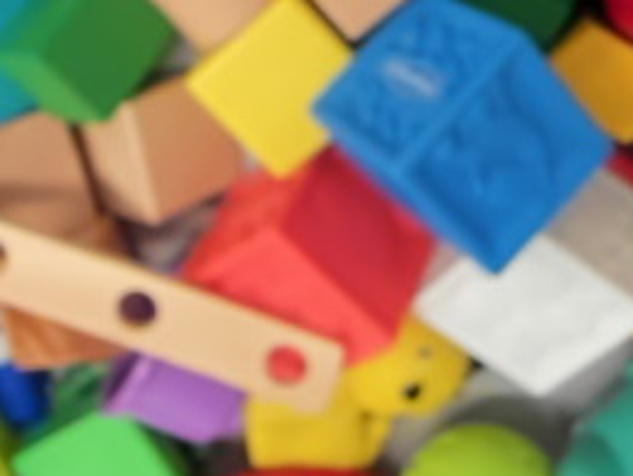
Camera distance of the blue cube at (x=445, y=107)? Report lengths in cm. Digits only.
33.2
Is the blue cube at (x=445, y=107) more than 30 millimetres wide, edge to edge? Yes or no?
yes
